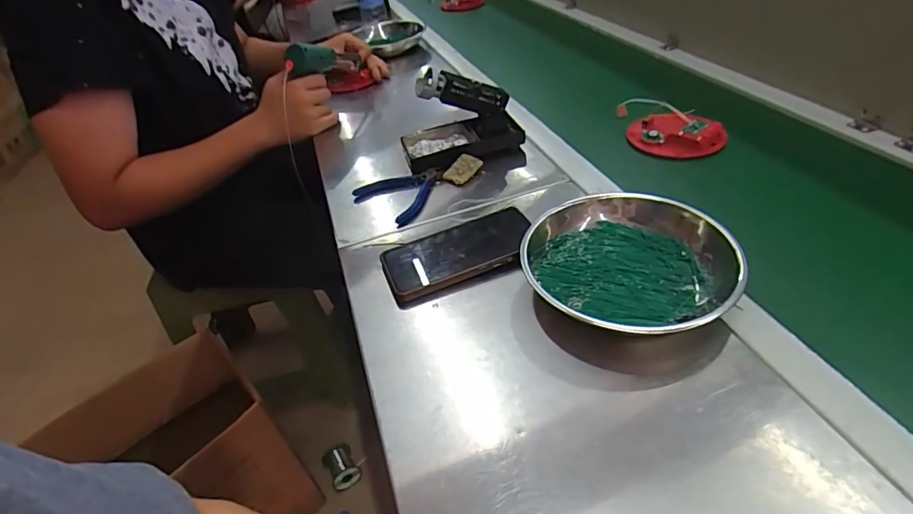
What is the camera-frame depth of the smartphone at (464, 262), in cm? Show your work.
Edges: (387, 280), (530, 223)
True size parallel to the image plane: about 16.3 cm
Size in the image = sqrt((530 - 387)^2 + (280 - 223)^2) = 154 px
Focal length: about 480 px
Depth = focal length * true size / size in the image = 480 * 16.3 / 154 = 50.8 cm
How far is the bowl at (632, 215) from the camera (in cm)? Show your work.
Edges: (520, 262), (747, 264)
True size parallel to the image plane: about 21.4 cm
Size in the image = sqrt((747 - 520)^2 + (264 - 262)^2) = 227 px
Depth = focal length * true size / size in the image = 480 * 21.4 / 227 = 45.3 cm
